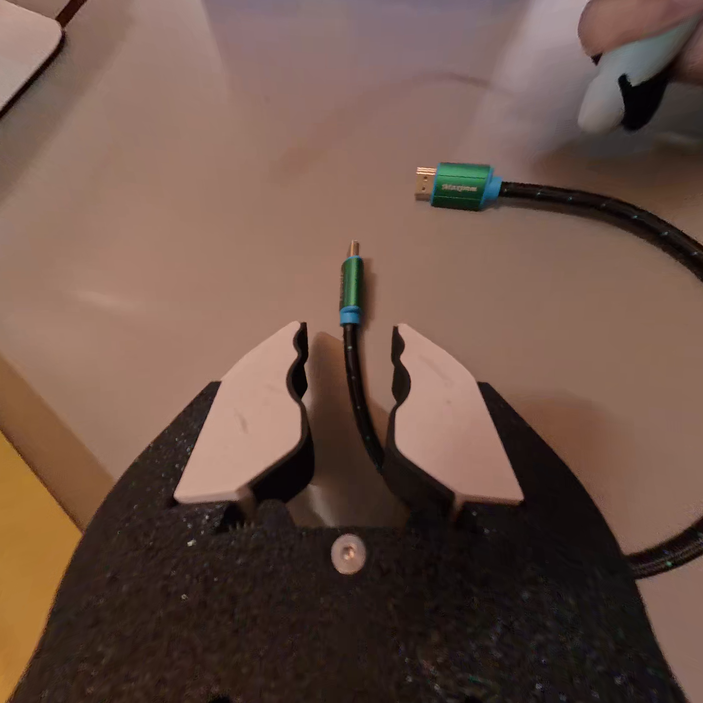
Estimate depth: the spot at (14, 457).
Estimated at 16.2 cm.
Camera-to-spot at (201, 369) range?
It's roughly 16.3 cm from the lens.
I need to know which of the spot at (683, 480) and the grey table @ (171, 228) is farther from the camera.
Probably the grey table @ (171, 228).
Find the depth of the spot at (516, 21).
Close to 18.2 cm.
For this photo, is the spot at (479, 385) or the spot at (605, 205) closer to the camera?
The spot at (479, 385) is in front.
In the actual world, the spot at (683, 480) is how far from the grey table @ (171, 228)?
Just about 28.8 cm.
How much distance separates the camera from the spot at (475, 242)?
It's about 15.4 cm away.
